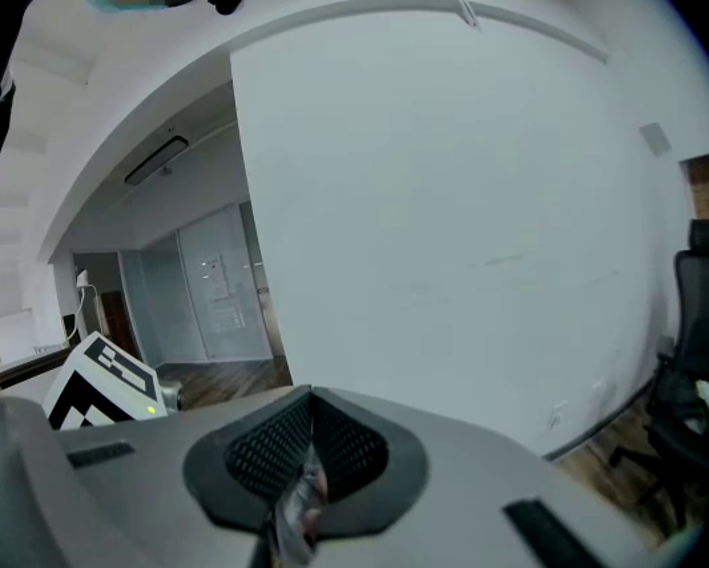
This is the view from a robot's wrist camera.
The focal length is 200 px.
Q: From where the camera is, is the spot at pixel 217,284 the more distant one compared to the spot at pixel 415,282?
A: yes
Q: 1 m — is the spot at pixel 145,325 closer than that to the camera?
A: no
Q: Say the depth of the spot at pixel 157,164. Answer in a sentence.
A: The depth is 1.50 m.
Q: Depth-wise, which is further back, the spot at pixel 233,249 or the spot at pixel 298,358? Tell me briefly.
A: The spot at pixel 233,249, I'd say.
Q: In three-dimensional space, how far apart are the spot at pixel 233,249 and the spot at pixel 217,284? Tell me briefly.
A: Approximately 0.58 m.
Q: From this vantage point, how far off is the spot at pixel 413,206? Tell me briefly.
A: Roughly 0.53 m.
